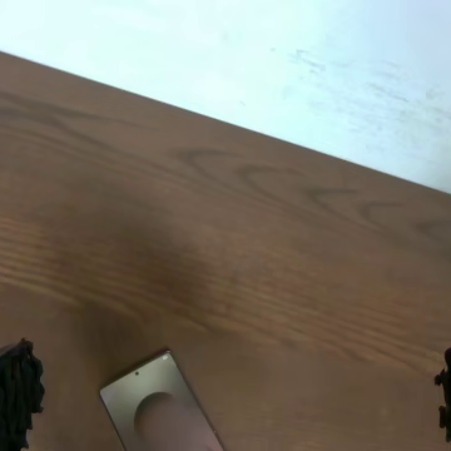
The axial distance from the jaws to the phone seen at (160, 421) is 18.7 cm.
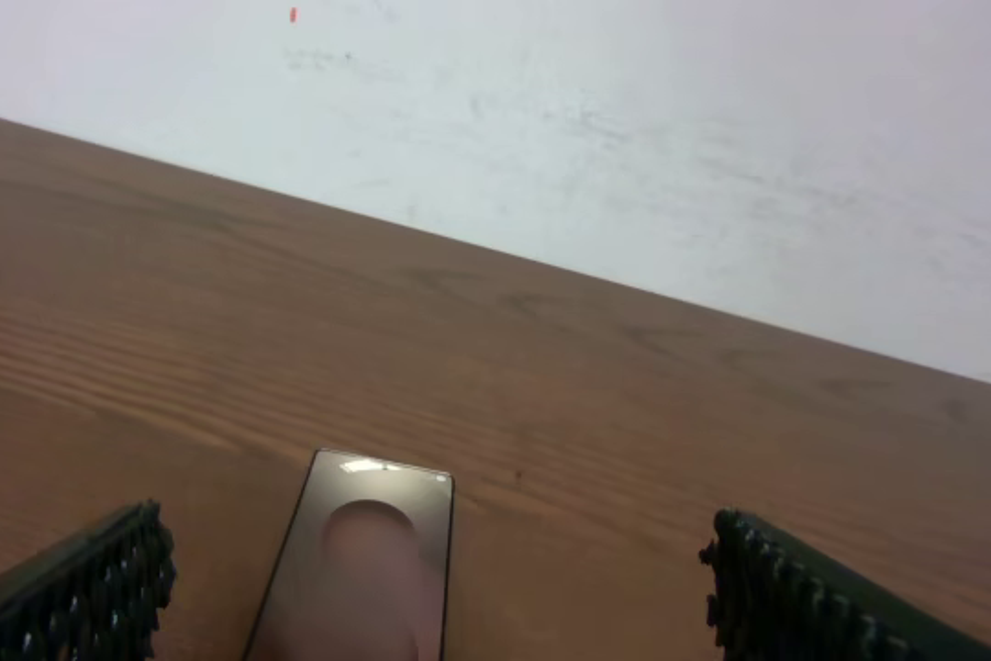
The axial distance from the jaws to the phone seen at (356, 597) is 11.4 cm.
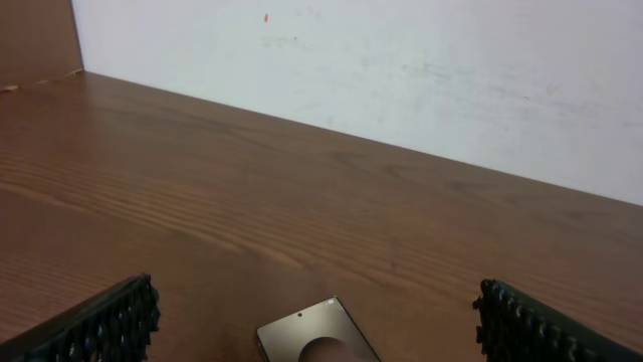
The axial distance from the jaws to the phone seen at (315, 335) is 10.5 cm.
